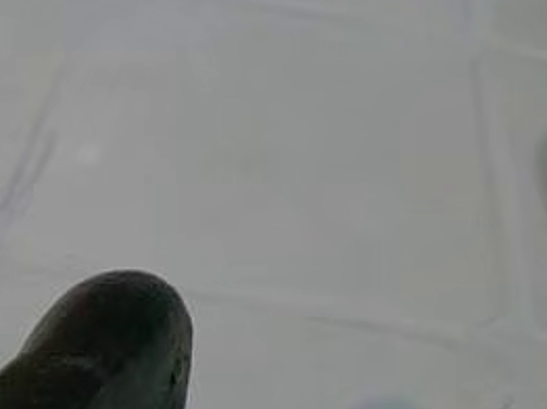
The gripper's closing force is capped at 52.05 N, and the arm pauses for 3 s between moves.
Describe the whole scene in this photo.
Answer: A pale grey, slightly blurry surface fills most of the view, with faint lines running across it. A dark, rounded tip, probably one of the gripper's fingers, pokes in at the lower left. The middle of the surface looks empty.
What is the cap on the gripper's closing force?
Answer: 52.05 N
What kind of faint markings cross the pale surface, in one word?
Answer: Lines
Depth-wise, which is further back, the spot at [270, 57] or the spot at [464, 174]?
Answer: The spot at [270, 57]
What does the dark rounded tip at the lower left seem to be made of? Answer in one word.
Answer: Rubber
From the camera's point of view, which is nearer: the spot at [86, 21] or the spot at [512, 142]?
Answer: The spot at [512, 142]
The spot at [188, 213] is it farther from camera than the point at [149, 94]?
Answer: No
Give me the depth of the spot at [149, 351]. [cm]
Answer: 8.7 cm
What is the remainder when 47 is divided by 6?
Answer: The remainder is 5, because 6 times 7 is 42 and 47 minus 42 is 5.
